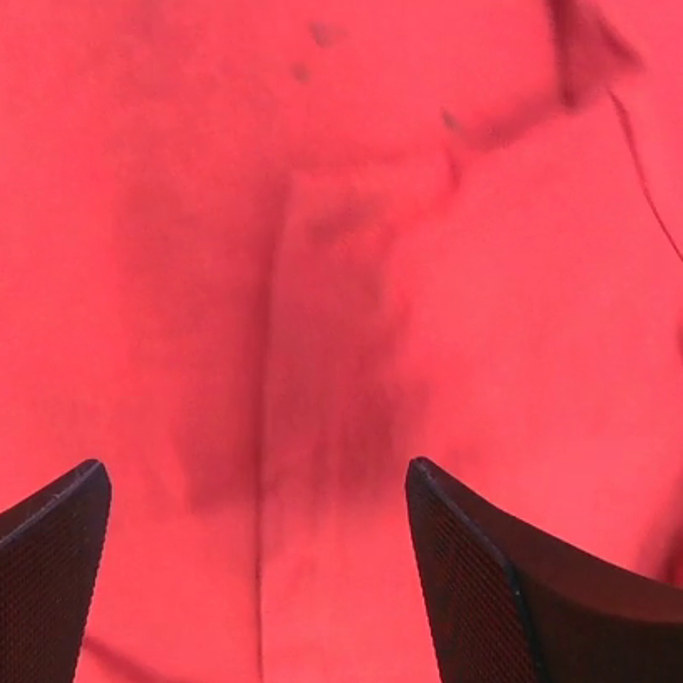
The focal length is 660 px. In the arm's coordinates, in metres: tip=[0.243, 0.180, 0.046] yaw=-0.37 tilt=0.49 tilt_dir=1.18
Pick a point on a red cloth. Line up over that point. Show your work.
Red cloth: at (254, 244)
Spot straight below the gripper: (256, 411)
Error right in the picture ~ 0.000 m
Error up in the picture ~ 0.046 m
Picture right, in the arm's axes = (cos(yaw), sin(yaw)) = (cos(-0.37), sin(-0.37)) = (0.932, -0.362)
Picture up, in the arm's axes = (-sin(yaw), cos(yaw)) = (0.362, 0.932)
Move = error right * picture right + error up * picture up = 0.000 * (0.932, -0.362) + 0.046 * (0.362, 0.932) = (0.017, 0.043) m
Target = tip + move = (0.243, 0.180) + (0.017, 0.043) = (0.260, 0.223) m
Distance to move = sqrt(0.017**2 + 0.043**2) = 0.046 m
Lined up before moving (within 0.02 m)? 0.046 >= 0.02, so no
